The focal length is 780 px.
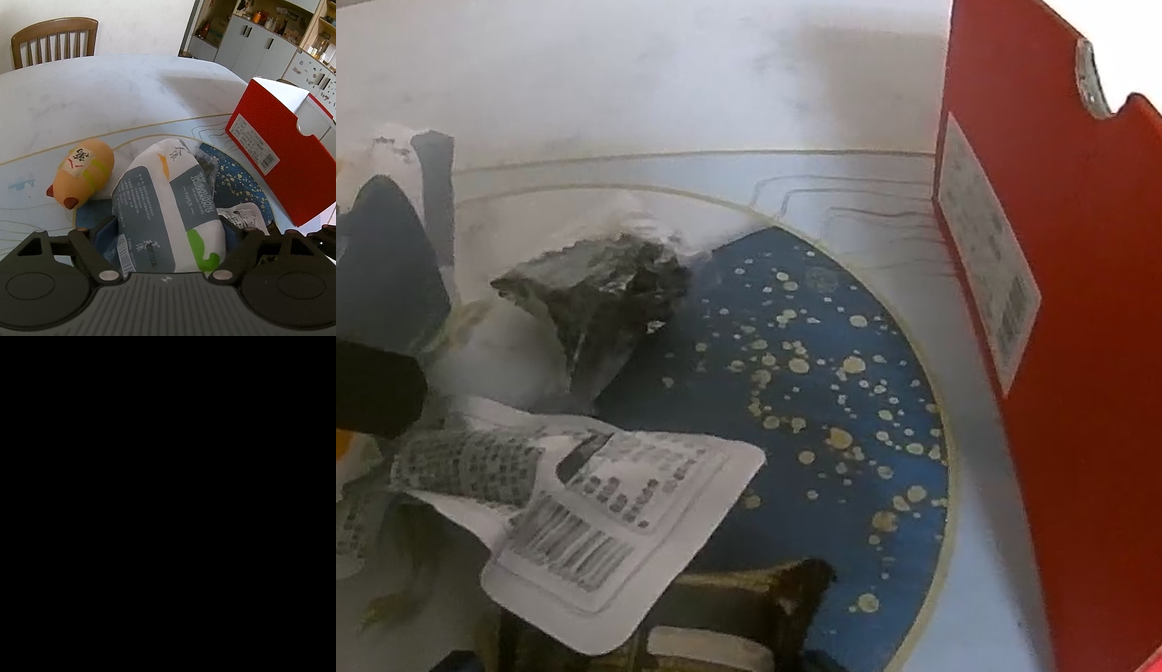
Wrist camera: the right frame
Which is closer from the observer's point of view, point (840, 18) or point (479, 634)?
point (479, 634)

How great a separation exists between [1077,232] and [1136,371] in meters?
0.042

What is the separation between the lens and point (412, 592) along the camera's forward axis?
171 millimetres

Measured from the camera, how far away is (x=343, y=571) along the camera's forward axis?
17.3 cm

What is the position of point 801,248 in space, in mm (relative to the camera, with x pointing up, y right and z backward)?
(31, 19, -273)

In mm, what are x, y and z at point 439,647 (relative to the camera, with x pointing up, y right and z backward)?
(-72, -72, -160)

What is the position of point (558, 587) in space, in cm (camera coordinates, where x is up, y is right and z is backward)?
(-4.9, -3.7, -14.2)

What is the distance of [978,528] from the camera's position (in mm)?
191

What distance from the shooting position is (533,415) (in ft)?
0.647

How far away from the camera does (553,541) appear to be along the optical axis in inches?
5.90

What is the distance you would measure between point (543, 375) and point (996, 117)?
15.5 centimetres

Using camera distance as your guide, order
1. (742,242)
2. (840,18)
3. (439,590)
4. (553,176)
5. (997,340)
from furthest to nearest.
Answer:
(840,18) → (553,176) → (742,242) → (997,340) → (439,590)

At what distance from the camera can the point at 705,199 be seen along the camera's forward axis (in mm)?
296

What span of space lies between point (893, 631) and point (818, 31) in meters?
0.359

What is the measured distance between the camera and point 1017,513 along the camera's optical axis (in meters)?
0.194

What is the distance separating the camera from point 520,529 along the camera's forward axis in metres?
0.152

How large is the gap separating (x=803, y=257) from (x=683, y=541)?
0.461 ft

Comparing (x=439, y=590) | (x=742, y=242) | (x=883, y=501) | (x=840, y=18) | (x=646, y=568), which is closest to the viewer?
(x=646, y=568)

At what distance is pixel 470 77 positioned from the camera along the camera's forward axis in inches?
15.56

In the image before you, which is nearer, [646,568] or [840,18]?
[646,568]

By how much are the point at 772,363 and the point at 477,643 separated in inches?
4.59

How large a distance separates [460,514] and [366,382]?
0.117ft
